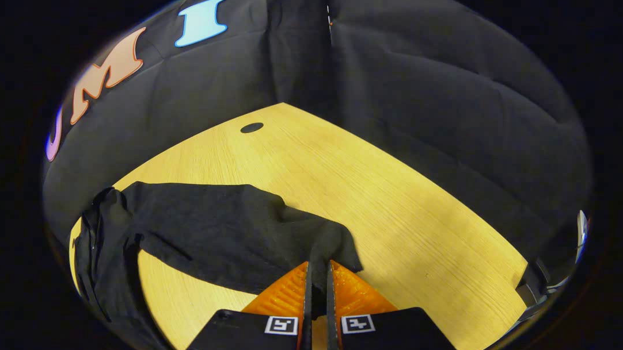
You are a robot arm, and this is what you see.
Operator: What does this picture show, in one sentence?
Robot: A gripper with orange fingers is at a dark piece of clothing lying on a light wooden table, with black cloth and colourful letters behind it.
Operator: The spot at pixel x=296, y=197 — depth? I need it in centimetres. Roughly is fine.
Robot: 21
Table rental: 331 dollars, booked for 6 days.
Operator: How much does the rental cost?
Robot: 331 dollars
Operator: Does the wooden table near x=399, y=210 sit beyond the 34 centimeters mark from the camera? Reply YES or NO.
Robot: NO
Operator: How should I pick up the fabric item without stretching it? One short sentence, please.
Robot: Grip it gently by a thick fold and lift it slowly.
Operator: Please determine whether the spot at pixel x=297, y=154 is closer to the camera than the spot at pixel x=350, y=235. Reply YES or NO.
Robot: NO
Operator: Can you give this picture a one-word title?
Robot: Laundry
